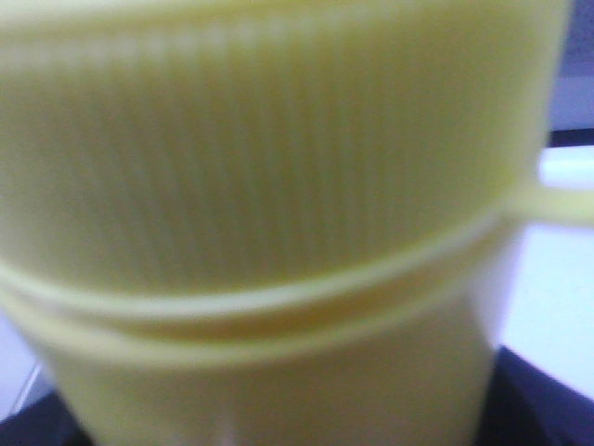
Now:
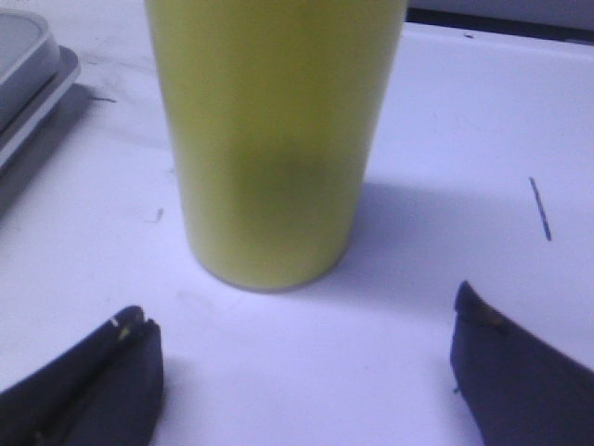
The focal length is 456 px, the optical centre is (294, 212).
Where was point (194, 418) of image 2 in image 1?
out of view
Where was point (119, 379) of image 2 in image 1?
on the gripper
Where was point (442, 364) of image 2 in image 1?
out of view
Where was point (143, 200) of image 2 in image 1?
out of view
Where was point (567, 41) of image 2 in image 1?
out of view
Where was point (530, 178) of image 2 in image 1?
out of view
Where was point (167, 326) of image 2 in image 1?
out of view
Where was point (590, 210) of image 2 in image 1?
out of view
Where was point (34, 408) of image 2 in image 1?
on the gripper
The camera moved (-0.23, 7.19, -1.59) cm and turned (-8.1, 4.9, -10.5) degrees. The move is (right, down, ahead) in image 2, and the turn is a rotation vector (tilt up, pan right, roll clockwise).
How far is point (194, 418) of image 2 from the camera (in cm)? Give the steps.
Match in image 1: out of view, so can't triangulate
Depth ≈ 13.0 cm
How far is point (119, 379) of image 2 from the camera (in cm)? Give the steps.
Match in image 1: it moves with the camera, so can't triangulate
Depth ≈ 9.6 cm
